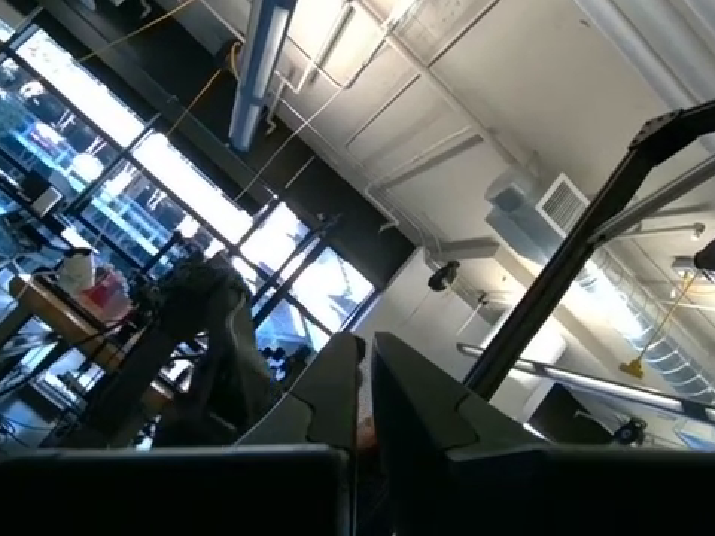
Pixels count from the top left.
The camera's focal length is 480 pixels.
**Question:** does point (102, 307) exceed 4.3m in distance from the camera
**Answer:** No

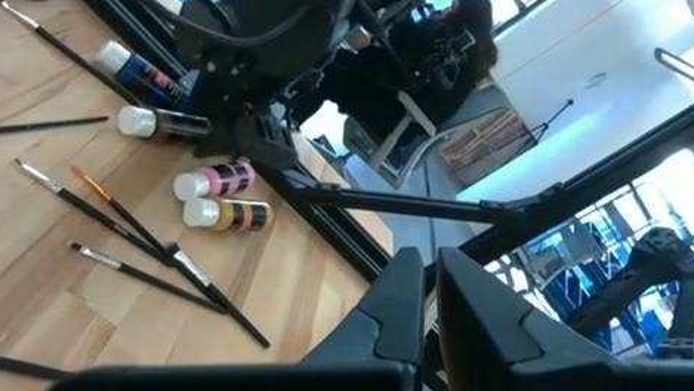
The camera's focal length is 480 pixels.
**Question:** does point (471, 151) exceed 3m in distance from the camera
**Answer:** Yes

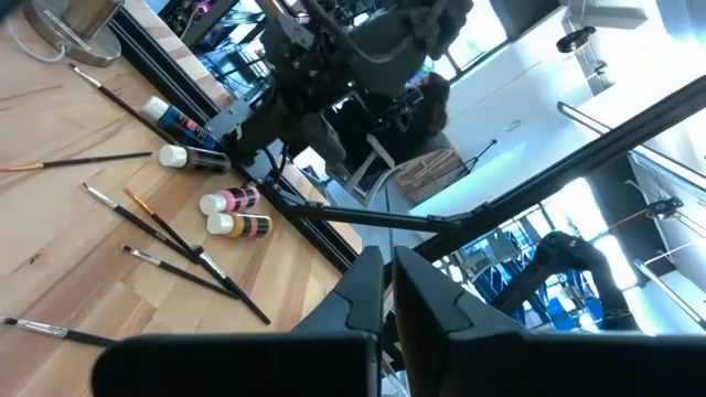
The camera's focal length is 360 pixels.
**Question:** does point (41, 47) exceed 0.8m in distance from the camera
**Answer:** No

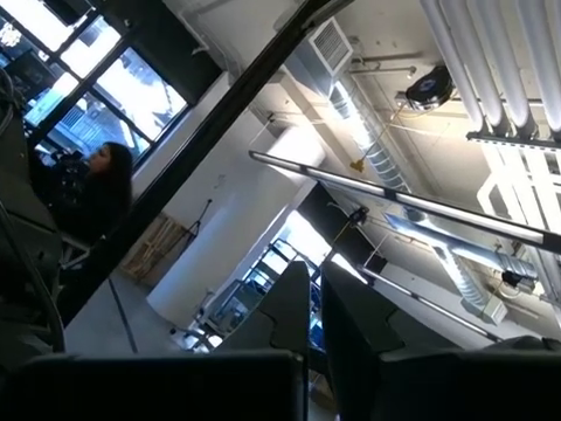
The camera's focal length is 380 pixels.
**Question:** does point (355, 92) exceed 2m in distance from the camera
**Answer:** Yes

